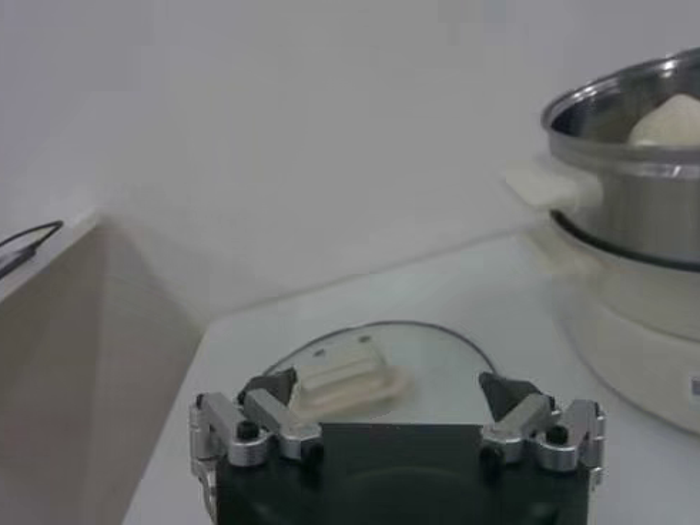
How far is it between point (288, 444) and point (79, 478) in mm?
923

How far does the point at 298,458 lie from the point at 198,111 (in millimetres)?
546

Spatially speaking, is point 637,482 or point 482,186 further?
point 482,186

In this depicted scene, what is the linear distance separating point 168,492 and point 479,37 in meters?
0.595

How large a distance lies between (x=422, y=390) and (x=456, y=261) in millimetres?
241

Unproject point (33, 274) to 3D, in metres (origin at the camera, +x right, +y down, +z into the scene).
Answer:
(-0.324, 0.012, 0.492)

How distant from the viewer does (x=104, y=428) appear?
32.18 inches

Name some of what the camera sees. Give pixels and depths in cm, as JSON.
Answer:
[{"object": "cover", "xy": [432, 357], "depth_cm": 49.0}]

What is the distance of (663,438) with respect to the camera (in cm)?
33.4

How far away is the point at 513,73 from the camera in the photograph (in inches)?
22.71

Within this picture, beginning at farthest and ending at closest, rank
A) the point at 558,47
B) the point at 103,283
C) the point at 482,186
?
the point at 103,283 > the point at 482,186 > the point at 558,47

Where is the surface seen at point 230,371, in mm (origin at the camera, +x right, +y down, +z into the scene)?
(-147, 134, 581)

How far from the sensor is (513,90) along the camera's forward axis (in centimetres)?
58.6

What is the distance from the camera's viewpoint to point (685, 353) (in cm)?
29.7

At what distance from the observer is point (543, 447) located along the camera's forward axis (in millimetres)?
141

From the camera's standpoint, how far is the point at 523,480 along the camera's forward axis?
0.438 ft

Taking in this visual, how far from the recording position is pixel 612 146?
0.268 meters

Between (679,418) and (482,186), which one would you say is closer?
(679,418)
